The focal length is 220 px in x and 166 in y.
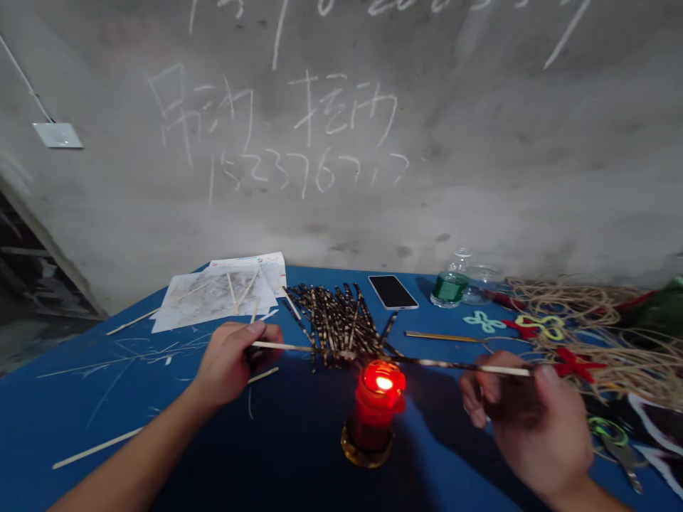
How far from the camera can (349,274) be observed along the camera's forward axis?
0.670 metres

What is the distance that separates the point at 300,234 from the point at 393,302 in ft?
1.229

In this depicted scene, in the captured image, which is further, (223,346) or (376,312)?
(376,312)

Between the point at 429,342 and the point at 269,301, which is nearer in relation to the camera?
the point at 429,342

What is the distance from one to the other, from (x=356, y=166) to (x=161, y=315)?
62.1 centimetres

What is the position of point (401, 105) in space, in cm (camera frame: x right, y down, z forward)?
(12.6, -42.8, 47.8)

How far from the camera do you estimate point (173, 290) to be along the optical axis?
0.532m

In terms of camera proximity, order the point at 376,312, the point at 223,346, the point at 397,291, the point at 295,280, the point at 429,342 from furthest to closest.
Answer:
the point at 295,280, the point at 397,291, the point at 376,312, the point at 429,342, the point at 223,346

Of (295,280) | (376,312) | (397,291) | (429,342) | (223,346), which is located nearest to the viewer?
(223,346)

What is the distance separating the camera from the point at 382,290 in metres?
0.564

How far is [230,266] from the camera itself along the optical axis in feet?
2.235

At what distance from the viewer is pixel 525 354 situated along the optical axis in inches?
15.40

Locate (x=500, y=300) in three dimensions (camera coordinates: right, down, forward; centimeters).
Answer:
(36.7, 13.6, 52.8)

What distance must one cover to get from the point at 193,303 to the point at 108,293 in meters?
0.831

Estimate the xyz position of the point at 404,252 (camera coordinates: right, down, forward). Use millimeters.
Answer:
(189, -16, 681)

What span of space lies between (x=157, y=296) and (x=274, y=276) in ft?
0.903

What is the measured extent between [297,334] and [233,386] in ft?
0.743

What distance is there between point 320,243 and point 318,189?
8.22 inches

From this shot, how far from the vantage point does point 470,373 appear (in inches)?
7.73

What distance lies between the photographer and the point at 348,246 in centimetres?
68.9

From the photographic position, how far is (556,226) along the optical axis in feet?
1.955

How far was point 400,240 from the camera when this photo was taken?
0.660 meters
